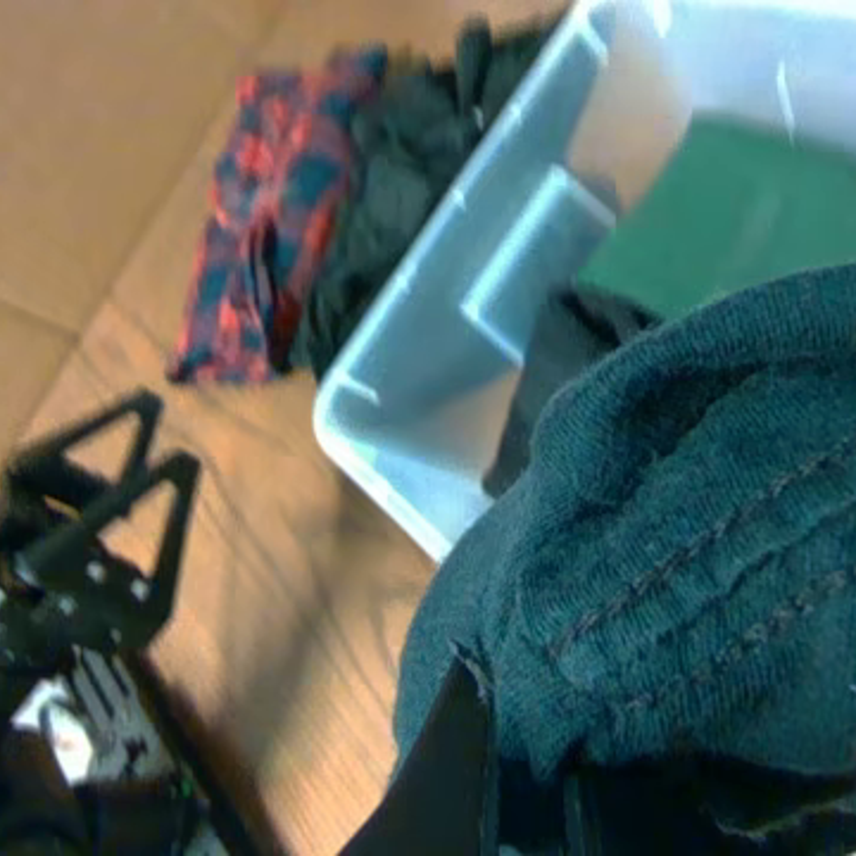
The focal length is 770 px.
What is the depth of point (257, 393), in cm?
64.6
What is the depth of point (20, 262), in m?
0.813
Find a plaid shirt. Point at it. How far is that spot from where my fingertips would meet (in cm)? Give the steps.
Where the fingertips would meet: pixel (531, 708), depth ≈ 9.5 cm
Plaid shirt: pixel (288, 170), depth ≈ 65.0 cm
Forward = object depth - fingertip depth = 65.0 - 9.5 = 55.5 cm
Right of the fingertips ≈ -20.6 cm
Down from the fingertips ≈ -25.0 cm
Distance = sqrt(forward^2 + right^2 + down^2) = sqrt(55.5^2 + (-20.6)^2 + (-25.0)^2) = 64.3 cm
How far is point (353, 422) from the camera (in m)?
0.380
